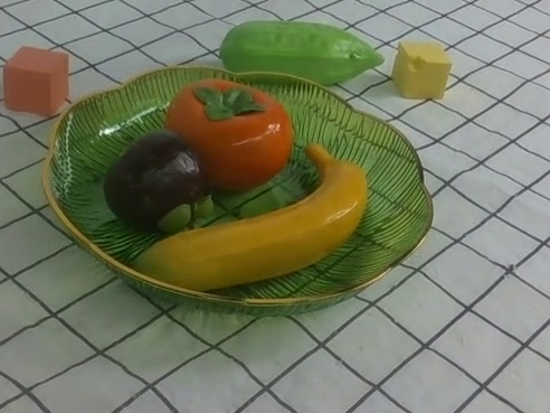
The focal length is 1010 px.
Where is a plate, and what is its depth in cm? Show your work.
Pixel: (116, 114)
Endpoints: (42, 172), (431, 211)
Apparent size = sqrt((431 - 42)**2 + (211 - 172)**2) = 391 px
Actual size ~ 24.7 cm
Distance = focal length * actual size / apparent size = 1010 * 24.7 / 391 = 63.8 cm
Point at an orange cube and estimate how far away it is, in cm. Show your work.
Pixel: (37, 69)
Endpoints: (3, 79), (68, 82)
Apparent size = sqrt((68 - 3)**2 + (82 - 79)**2) = 65 px
Actual size ~ 4.5 cm
Distance = focal length * actual size / apparent size = 1010 * 4.5 / 65 = 69.9 cm
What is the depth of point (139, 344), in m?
0.560
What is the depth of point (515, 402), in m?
0.559
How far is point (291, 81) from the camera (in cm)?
74.9
